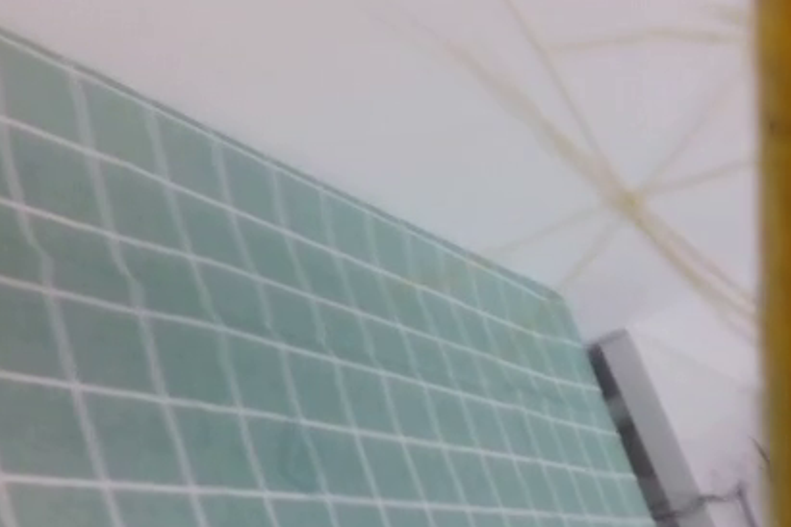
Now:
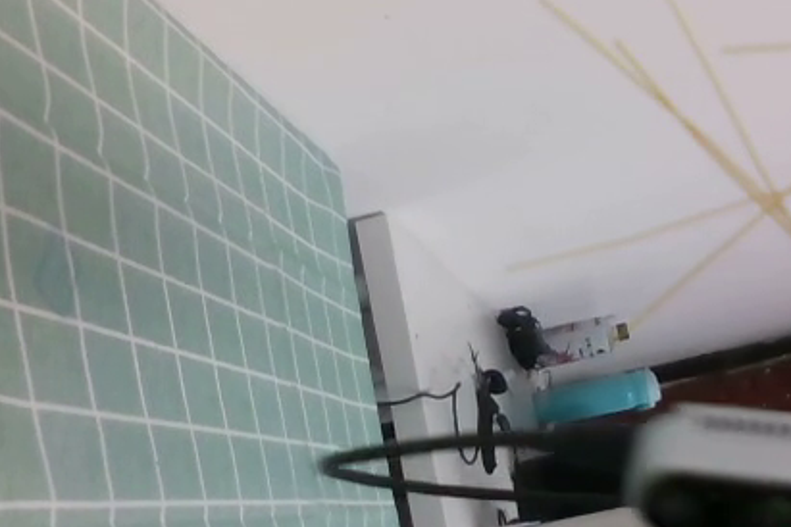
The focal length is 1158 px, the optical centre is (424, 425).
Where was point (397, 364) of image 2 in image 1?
[672, 473]
